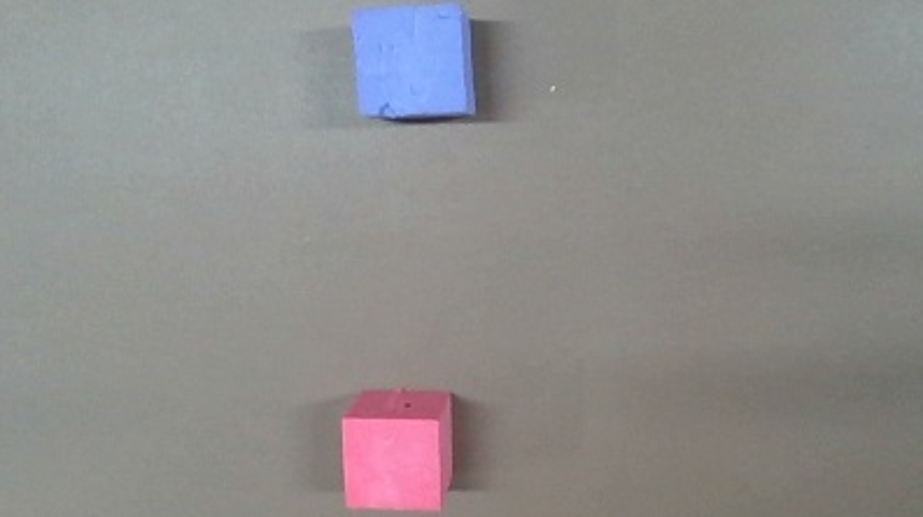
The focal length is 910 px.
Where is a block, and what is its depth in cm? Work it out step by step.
Location: (413, 50)
Edge pixels: (357, 66), (471, 58)
Apparent size = √((471 − 357)² + (66 − 58)²) = 114 px
Physical size ≈ 6.4 cm
Distance = focal length × physical size ÷ apparent size = 910 × 6.4 ÷ 114 = 51.1 cm
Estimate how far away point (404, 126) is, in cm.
56.6
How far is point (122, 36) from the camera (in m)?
0.56
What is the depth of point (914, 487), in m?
0.60
